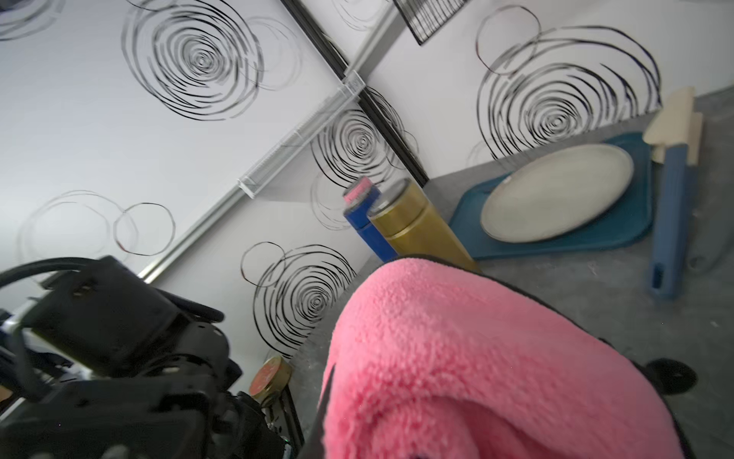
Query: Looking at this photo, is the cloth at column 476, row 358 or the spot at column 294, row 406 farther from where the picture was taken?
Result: the spot at column 294, row 406
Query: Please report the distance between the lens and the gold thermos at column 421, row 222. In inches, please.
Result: ~10.5 in
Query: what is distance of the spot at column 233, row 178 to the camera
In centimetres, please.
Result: ~69.8 cm
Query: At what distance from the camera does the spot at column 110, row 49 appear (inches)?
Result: ~23.8 in
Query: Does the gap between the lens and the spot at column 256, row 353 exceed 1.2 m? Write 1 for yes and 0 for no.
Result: 0
